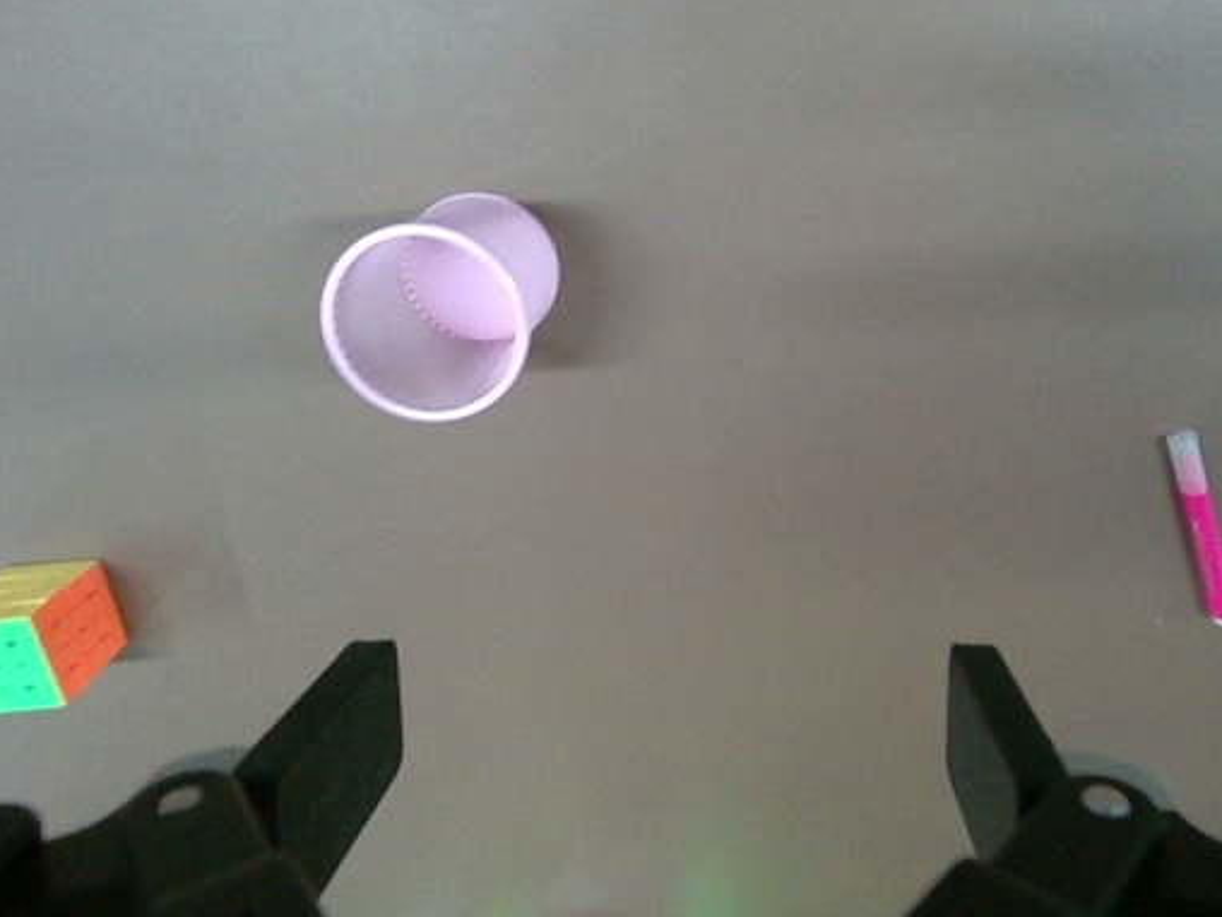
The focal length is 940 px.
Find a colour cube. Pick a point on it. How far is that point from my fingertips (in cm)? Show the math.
Where the fingertips would meet: at (672, 702), depth ≈ 16.4 cm
Colour cube: at (39, 634), depth ≈ 50.6 cm
Forward = object depth − fingertip depth = 50.6 − 16.4 = 34.2 cm
Right of the fingertips ≈ -36.8 cm
Down from the fingertips ≈ 9.4 cm
Total distance = √(forward² + right² + down²) = √(34.2² + (-36.8)² + 9.4²) = 51.1 cm
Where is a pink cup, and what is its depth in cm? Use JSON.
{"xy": [429, 318], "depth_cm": 49.6}
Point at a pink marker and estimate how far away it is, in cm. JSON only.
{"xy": [1201, 528], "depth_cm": 53.9}
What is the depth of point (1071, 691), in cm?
58.6
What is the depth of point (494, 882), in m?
0.636
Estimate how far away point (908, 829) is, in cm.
62.2
